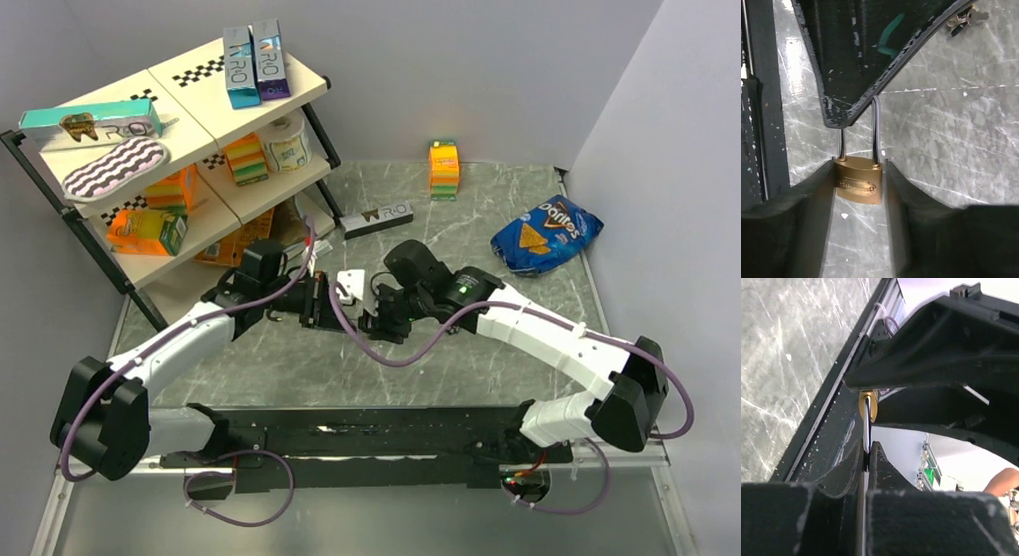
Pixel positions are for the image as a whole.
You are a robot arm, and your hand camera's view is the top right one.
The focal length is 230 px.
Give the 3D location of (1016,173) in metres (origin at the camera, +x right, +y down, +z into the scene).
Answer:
(0.206, 0.052, 0.352)

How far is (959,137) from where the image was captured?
33.4cm

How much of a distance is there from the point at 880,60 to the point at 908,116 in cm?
22.9

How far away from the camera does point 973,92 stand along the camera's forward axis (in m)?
0.330

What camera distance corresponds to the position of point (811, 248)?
0.284 ft

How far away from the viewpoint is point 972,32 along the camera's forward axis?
31.9cm

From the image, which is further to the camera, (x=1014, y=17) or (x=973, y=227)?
(x=1014, y=17)

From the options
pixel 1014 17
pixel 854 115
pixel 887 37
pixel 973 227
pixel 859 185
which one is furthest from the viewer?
pixel 1014 17

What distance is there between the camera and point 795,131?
0.998ft

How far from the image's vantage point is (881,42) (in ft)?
0.300

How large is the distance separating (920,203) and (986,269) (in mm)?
51

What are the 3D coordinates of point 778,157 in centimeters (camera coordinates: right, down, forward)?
(-14.1, 2.6, 30.7)

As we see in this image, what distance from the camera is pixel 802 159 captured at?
1.016 ft

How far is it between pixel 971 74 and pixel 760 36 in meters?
0.291

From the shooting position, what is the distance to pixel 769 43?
290 mm

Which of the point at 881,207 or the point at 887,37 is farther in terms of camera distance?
the point at 881,207

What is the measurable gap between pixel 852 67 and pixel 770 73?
0.243 metres

